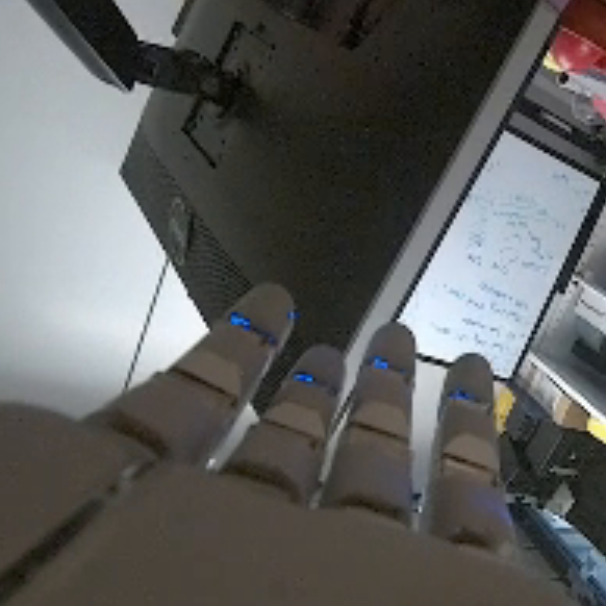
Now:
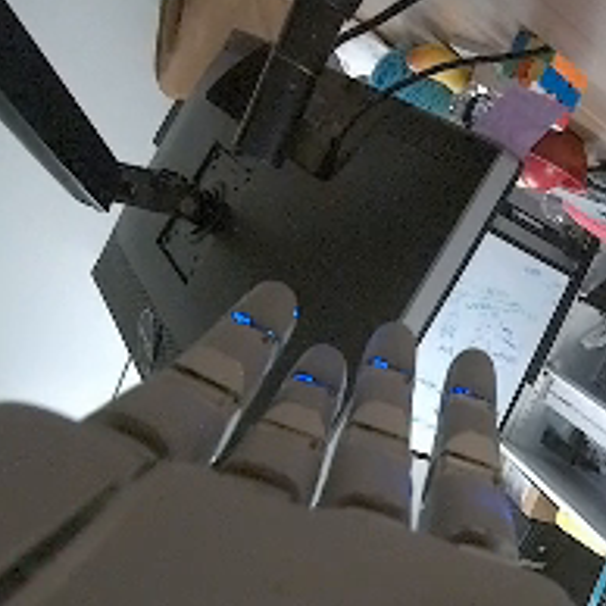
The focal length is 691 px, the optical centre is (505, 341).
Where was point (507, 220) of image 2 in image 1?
[533, 121]
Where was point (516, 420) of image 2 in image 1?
[548, 329]
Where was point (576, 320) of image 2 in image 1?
out of view
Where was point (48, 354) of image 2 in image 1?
[84, 270]
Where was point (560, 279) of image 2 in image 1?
[590, 186]
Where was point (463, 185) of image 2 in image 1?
[494, 52]
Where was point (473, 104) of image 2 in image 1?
out of view
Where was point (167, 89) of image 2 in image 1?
out of view
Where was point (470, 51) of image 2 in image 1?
out of view
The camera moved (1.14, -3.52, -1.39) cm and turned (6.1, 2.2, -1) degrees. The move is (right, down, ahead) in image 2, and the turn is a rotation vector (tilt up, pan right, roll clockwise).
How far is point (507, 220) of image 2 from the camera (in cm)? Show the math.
Match in image 1: (533, 121)
Lens distortion: small, but non-square pixels can throw off triangulation
Depth by eye ≈ 231.1 cm
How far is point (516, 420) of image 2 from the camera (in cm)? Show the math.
Match in image 1: (548, 329)
Lens distortion: small, but non-square pixels can throw off triangulation
Depth by eye ≈ 270.2 cm
